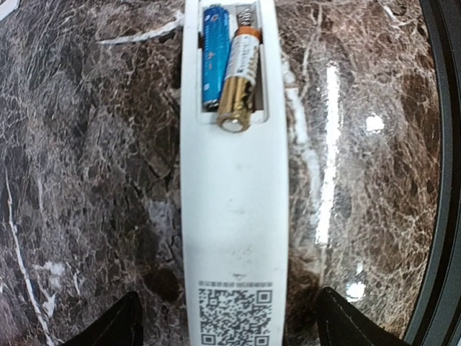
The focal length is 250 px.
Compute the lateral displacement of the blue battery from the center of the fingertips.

It's 0.2 inches left.

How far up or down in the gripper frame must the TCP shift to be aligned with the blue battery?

Jog 3.9 inches up.

